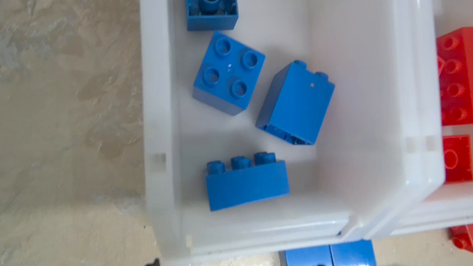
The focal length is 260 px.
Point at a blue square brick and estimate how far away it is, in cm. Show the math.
Position in the image: (248, 184)
Endpoints: (207, 187), (286, 172)
Size in pixels = sqrt((286 - 207)**2 + (187 - 172)**2) = 80 px
Real size ~ 4.7 cm
Depth = focal length * real size / size in pixels = 260 * 4.7 / 80 = 15.3 cm
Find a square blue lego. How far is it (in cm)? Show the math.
Position in the image: (231, 67)
Endpoints: (201, 64), (255, 86)
Size in pixels = sqrt((255 - 201)**2 + (86 - 64)**2) = 58 px
Real size ~ 3.2 cm
Depth = focal length * real size / size in pixels = 260 * 3.2 / 58 = 14.3 cm
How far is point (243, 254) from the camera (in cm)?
14.6
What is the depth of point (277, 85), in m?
0.167
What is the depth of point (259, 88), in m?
0.183
